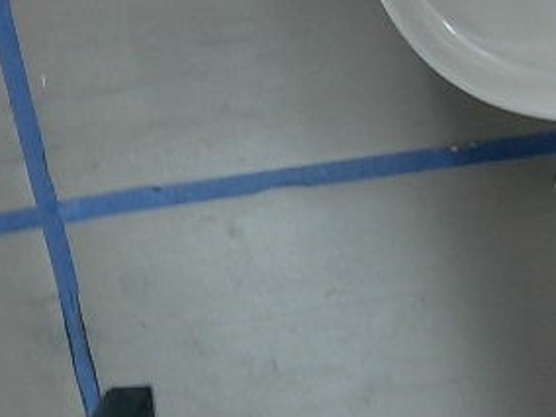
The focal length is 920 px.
Point (378, 94) from point (437, 327), distance? Report lengths in centimetres.
11.0
Looking at this photo, what's the depth of point (437, 327)? Report lengths in centimetres.
41.3
What's the distance to point (24, 104) from the camera position? Report lengths in centimetres.
40.7
Please report the distance between the lens and point (378, 94). Report lengths in centimetres.
38.7
If I'm looking through this camera, how far away is point (94, 32)? Report lengths in centimetres.
39.4
How distant is point (380, 89) from point (553, 241)? Report lengths in centimetres.
10.2
Find the depth of point (380, 89). Report lengths in centimetres.
38.6
How far do you reckon point (545, 359) is from point (24, 104)? Report lengths in centimetres.
25.8
